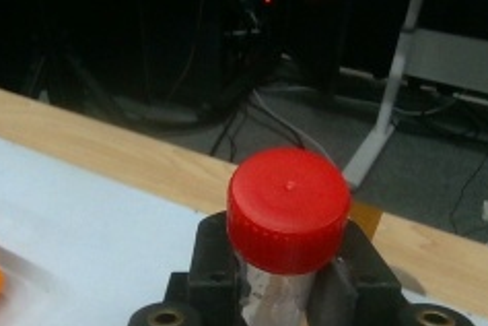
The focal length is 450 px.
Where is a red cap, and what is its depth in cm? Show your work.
Pixel: (289, 201)
Opposite edges: (288, 149), (288, 273)
Span in pixels = 273 − 149 = 124 px
True span ≈ 2.1 cm
Distance from the camera = focal length × true span / span in pixels = 450 × 2.1 / 124 = 7.6 cm
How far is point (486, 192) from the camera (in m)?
1.443
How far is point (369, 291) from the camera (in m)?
0.072
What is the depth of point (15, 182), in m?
0.370
